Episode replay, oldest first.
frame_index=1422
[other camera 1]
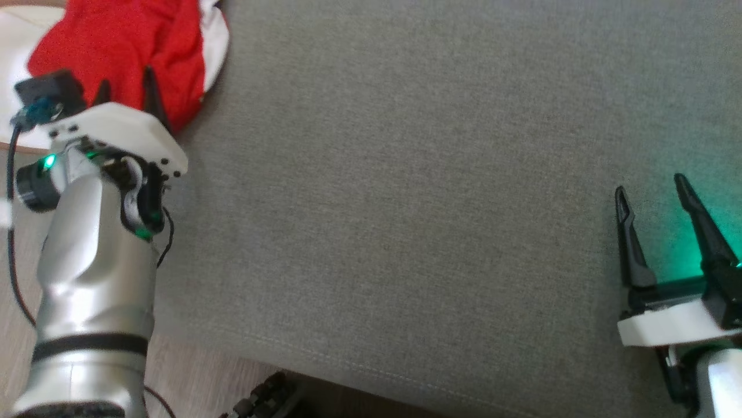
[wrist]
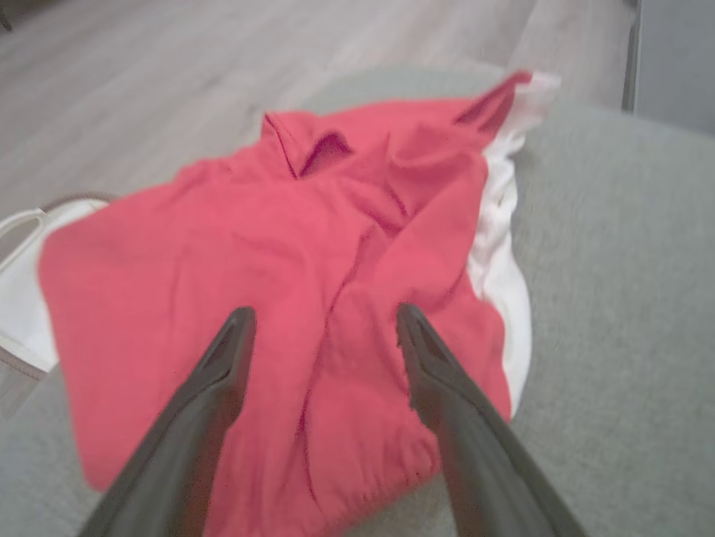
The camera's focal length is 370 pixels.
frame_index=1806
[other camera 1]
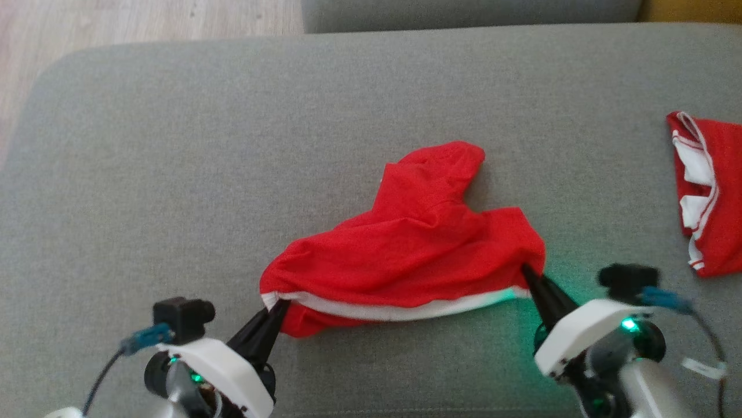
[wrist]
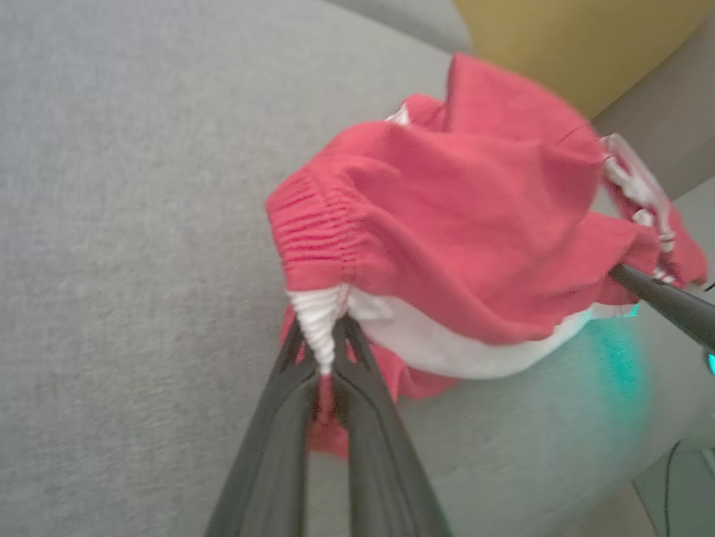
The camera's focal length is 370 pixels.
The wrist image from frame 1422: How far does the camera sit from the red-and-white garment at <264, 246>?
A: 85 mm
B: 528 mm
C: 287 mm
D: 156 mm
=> D
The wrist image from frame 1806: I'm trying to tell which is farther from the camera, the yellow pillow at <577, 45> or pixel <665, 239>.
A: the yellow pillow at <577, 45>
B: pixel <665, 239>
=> A
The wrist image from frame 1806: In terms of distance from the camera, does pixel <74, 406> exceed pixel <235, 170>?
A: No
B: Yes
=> A
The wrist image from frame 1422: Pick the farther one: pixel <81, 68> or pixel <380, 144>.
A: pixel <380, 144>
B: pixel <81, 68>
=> B
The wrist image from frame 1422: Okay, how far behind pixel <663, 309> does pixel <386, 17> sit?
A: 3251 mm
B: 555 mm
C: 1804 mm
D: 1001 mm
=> D
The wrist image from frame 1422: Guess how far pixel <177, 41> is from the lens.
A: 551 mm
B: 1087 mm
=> B
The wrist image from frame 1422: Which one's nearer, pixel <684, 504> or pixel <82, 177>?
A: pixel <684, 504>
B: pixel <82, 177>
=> A
